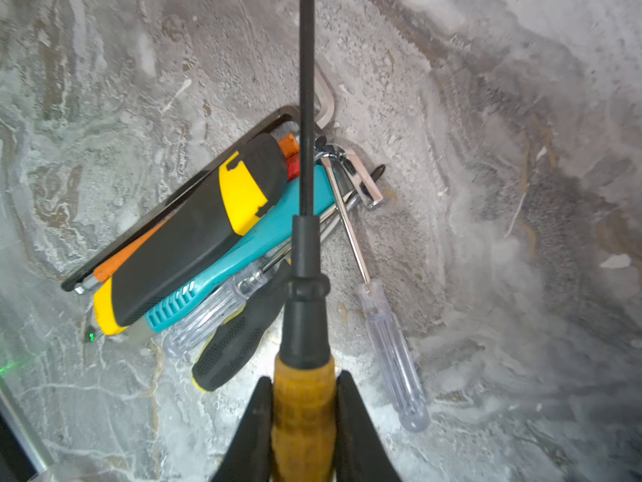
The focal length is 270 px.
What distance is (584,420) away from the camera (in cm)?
14.9

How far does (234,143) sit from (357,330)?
13.5cm

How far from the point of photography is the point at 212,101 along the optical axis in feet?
0.575

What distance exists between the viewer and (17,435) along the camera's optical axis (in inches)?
6.91

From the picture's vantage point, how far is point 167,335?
6.54 inches

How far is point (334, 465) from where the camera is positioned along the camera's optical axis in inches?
2.93

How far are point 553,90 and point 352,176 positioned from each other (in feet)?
0.382

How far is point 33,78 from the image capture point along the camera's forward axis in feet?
0.626

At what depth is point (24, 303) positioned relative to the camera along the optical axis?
0.183 m

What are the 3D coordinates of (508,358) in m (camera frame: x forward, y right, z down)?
(0.153, 0.098, 0.058)

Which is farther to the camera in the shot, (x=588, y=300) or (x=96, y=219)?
(x=96, y=219)

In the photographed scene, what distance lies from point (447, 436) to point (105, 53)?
1.075ft

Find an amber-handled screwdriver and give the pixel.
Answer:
[303, 325]

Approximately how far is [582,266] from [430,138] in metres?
0.099

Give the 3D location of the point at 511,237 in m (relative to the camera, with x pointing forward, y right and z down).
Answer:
(0.156, 0.102, -0.002)

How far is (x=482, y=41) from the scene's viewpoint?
0.161m

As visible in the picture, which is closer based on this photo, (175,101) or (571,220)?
(571,220)
